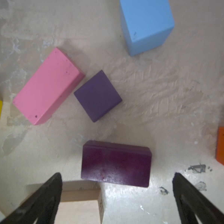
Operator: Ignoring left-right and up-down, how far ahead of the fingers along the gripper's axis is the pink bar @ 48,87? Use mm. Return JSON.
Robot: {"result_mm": 42}
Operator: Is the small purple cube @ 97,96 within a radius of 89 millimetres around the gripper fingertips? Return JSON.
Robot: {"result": true}
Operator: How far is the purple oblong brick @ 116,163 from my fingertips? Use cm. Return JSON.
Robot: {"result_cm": 1.7}
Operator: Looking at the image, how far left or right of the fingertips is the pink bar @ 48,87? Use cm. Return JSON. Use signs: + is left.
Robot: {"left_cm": 6.1}
